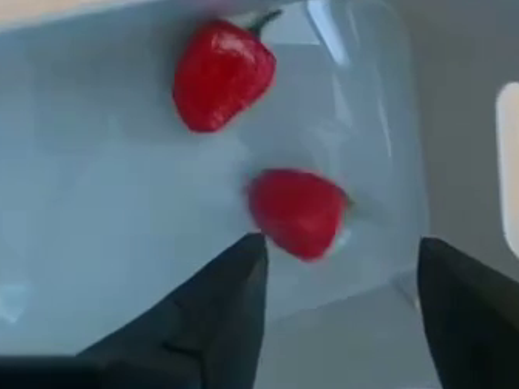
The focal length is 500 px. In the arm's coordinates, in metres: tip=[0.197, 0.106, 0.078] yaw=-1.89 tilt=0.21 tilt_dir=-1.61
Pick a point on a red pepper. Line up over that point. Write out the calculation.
Red pepper: at (224, 76)
Going straight down, the gripper lands at: (280, 147)
Offset right in the image ~ -0.021 m
Offset up in the image ~ 0.030 m
Image right, in the arm's axes = (cos(yaw), sin(yaw)) = (cos(-1.89), sin(-1.89)) = (-0.314, -0.949)
Image up, in the arm's axes = (-sin(yaw), cos(yaw)) = (0.949, -0.314)
Move = offset right * image right + offset up * image up = -0.021 * (-0.314, -0.949) + 0.030 * (0.949, -0.314) = (0.035, 0.011) m
Target = tip + move = (0.197, 0.106) + (0.035, 0.011) = (0.232, 0.117) m
Length of the move = sqrt(0.035**2 + 0.011**2) = 0.037 m
Lined up to begin with (within 0.02 m)? 0.037 >= 0.02, so no
